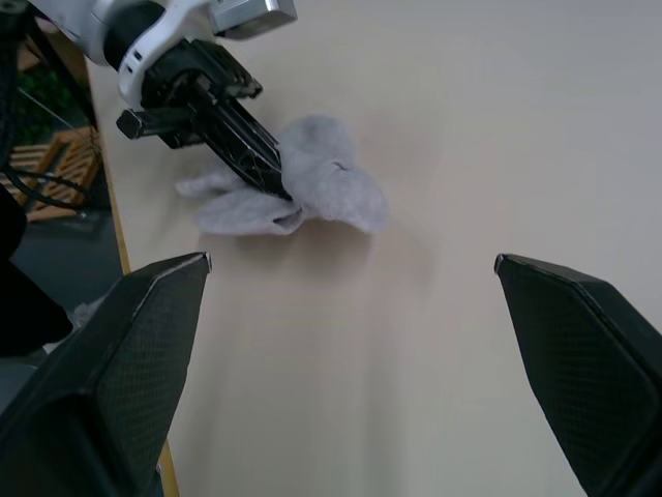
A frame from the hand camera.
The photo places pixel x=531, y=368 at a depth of 86mm.
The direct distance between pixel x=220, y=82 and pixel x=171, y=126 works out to 39mm.
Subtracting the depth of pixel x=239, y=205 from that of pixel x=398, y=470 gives -78mm.
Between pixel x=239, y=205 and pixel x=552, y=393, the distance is 217mm.
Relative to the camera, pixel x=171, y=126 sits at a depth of 236mm.
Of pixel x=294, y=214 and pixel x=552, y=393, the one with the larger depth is pixel x=294, y=214.
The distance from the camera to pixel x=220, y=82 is 233mm.
